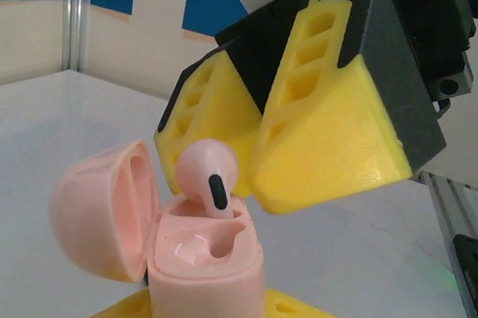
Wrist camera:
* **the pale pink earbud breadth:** 0.5 inches.
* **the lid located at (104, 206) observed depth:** 2.4 inches.
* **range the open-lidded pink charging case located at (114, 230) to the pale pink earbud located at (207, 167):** 1.0 inches.
